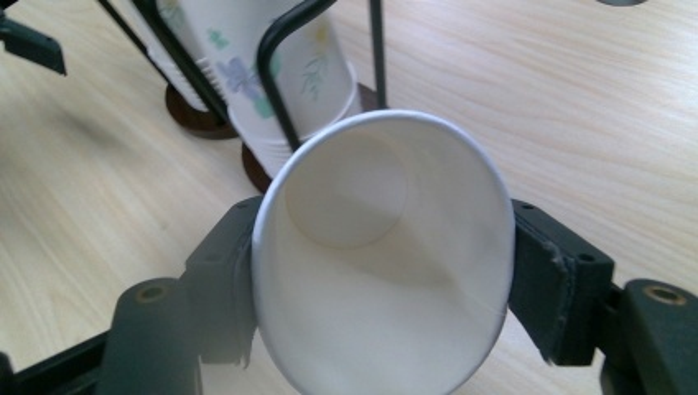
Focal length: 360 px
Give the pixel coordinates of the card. Not found
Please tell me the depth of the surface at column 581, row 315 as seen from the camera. 70 mm
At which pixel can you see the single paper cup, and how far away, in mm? column 379, row 264, 136 mm
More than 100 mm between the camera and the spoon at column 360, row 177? Not in the image
